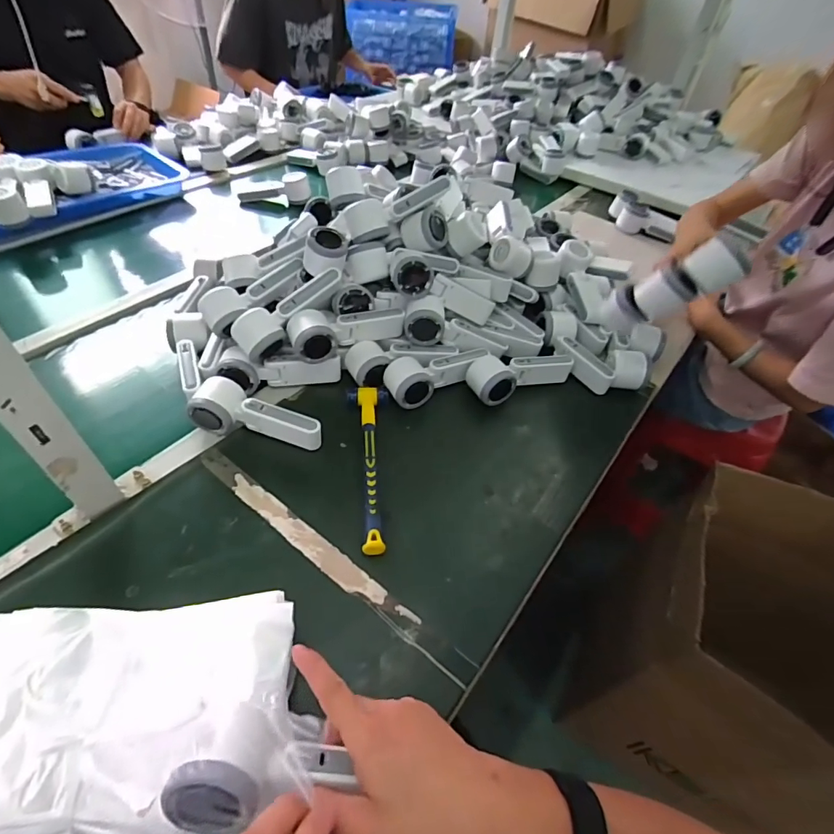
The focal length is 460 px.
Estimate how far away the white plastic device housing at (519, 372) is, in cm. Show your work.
Edge pixels: (464, 379), (566, 380)
True span ≈ 15.2 cm
Apparent span = √((566 - 464)² + (380 - 379)²) = 102 px
Depth = focal length · true span / apparent span = 460 · 15.2 / 102 = 68.5 cm
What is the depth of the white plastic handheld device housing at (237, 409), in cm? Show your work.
Edge pixels: (195, 392), (317, 449)
True span ≈ 17.3 cm
Apparent span = √((317 - 195)² + (449 - 392)²) = 135 px
Depth = focal length · true span / apparent span = 460 · 17.3 / 135 = 58.9 cm
